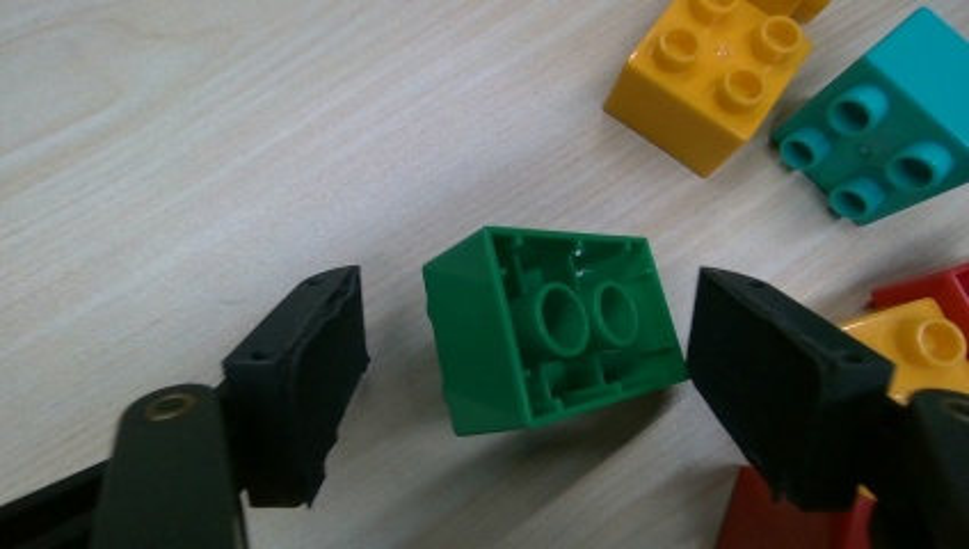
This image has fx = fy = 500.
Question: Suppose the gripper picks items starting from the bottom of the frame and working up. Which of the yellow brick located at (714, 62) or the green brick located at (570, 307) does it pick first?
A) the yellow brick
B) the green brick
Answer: B

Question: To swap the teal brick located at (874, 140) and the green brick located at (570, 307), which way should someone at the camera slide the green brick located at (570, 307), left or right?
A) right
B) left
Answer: A

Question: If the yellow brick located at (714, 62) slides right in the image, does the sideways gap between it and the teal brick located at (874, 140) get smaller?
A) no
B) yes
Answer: B

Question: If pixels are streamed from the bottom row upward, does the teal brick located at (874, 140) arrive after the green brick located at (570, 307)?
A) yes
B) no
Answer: A

